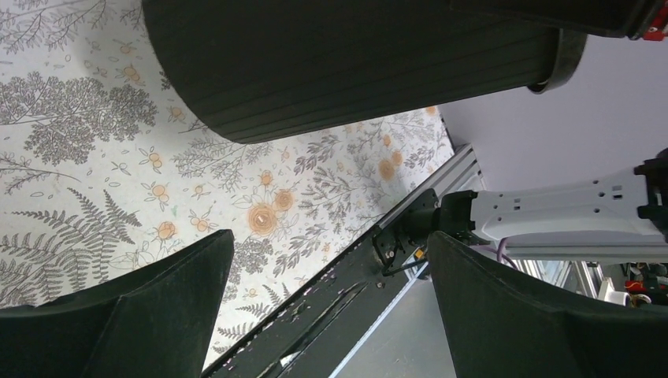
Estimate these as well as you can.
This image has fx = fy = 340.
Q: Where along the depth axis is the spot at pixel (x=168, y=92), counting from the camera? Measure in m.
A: 0.386 m
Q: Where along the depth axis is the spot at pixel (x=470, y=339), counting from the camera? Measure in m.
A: 0.102 m
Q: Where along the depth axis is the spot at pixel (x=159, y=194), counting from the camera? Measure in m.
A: 0.366 m
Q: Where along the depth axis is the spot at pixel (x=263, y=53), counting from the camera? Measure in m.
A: 0.254 m
